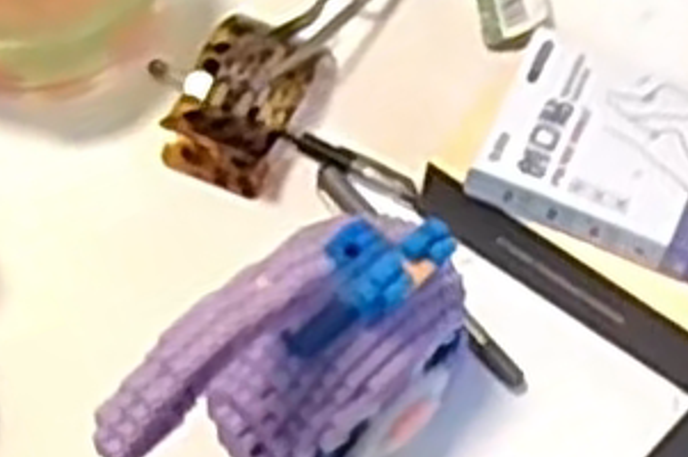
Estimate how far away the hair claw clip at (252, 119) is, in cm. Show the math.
Endpoints: (277, 28), (203, 182)
True size: about 8.1 cm
Size in the image = sqrt((277 - 203)^2 + (182 - 28)^2) = 171 px
Focal length: about 1450 px
Depth = focal length * true size / size in the image = 1450 * 8.1 / 171 = 68.7 cm
